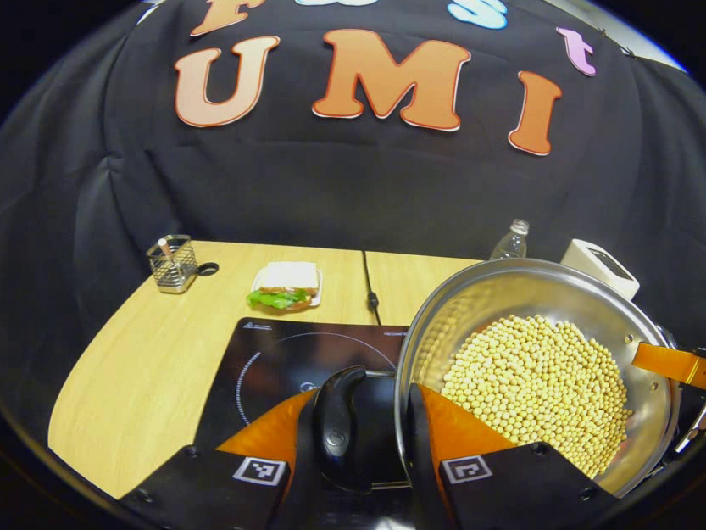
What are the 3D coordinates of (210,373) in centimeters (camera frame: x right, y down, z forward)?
(-21.0, 17.9, 32.9)

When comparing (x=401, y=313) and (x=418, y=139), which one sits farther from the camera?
(x=418, y=139)

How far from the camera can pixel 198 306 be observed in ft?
1.508

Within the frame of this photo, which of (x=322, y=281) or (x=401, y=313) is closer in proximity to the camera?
(x=401, y=313)

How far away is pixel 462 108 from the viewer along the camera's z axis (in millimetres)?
499

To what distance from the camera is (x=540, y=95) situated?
444 mm

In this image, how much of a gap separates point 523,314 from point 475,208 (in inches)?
21.74

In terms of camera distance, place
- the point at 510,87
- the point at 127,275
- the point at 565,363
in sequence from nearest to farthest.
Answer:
the point at 565,363, the point at 510,87, the point at 127,275

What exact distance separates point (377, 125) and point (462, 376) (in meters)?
0.582

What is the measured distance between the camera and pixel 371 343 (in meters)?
0.369

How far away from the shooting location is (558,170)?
569 millimetres

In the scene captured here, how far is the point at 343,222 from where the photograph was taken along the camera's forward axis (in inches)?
26.30

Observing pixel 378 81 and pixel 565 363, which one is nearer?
pixel 565 363

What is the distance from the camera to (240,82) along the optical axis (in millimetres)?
467

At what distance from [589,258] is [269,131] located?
78.2 centimetres

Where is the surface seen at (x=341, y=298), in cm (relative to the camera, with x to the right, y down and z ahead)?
(-2.3, 7.3, 51.0)

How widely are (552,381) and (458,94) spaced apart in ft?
2.140

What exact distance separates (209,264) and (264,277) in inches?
7.54

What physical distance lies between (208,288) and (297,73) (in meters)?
0.581

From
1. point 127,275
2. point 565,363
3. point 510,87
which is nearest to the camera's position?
point 565,363

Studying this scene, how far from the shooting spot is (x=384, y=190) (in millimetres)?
621

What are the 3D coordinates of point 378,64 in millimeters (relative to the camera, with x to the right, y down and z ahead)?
(52, -508, 442)

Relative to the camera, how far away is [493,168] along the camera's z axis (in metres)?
0.584
